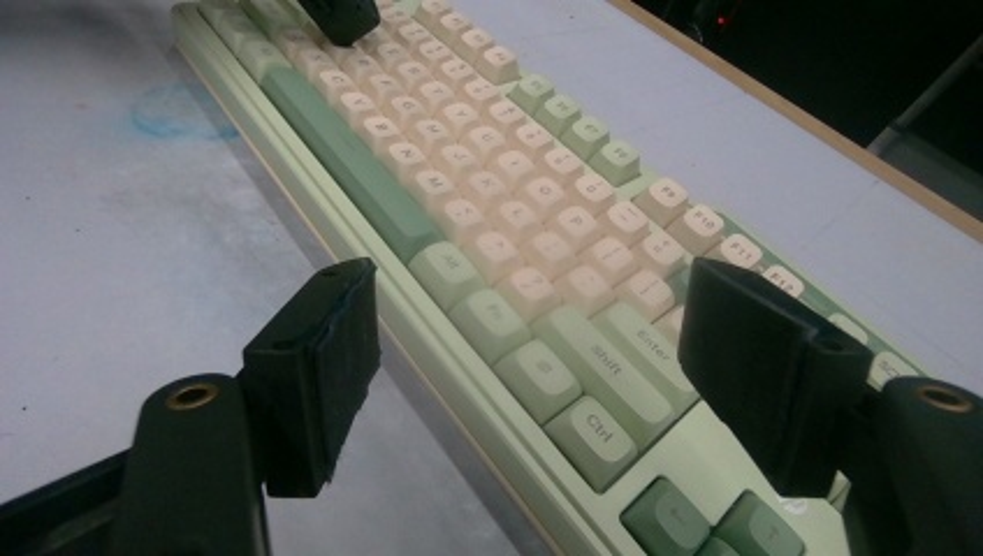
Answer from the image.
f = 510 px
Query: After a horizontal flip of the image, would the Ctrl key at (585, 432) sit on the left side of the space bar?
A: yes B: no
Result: A
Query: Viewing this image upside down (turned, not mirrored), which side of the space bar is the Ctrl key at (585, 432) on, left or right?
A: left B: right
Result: A
